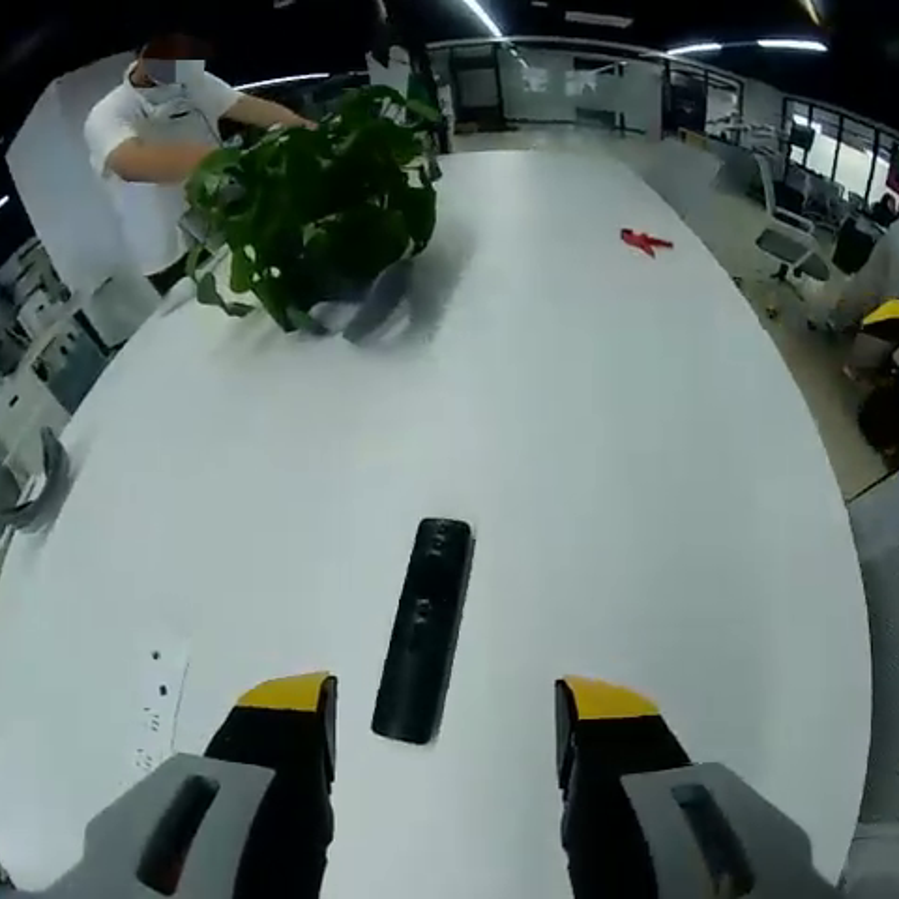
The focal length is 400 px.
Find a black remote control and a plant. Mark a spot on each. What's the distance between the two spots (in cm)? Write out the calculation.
Black remote control: pixel (411, 701), depth ≈ 21.2 cm
Plant: pixel (313, 206), depth ≈ 33.6 cm
Gap in the image plane ≈ 45.0 cm
Depth gap = 33.6 − 21.2 = 12.4 cm
Distance = √(gap in the image plane² + depth gap²) = √(45.0² + 12.4²) = 46.7 cm
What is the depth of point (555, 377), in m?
0.36
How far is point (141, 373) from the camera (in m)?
0.52
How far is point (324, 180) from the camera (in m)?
0.32
